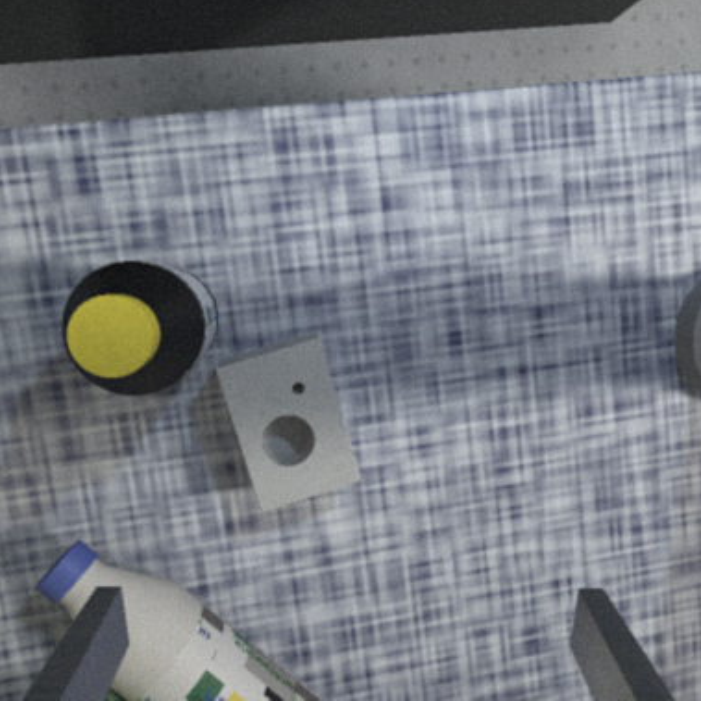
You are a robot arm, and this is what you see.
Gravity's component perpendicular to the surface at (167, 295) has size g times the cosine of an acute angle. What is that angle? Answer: 57 deg.
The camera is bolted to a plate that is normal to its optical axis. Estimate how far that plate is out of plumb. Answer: 80 deg.
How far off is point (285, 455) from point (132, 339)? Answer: 14.1 cm.
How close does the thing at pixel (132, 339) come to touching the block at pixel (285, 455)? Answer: 0.9 cm.
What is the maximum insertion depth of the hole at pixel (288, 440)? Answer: 2.2 cm.
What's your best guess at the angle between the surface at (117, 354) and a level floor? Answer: 0 deg.
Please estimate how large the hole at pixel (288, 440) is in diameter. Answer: 2.8 cm.
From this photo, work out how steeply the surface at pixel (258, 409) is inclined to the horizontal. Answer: 0 deg.
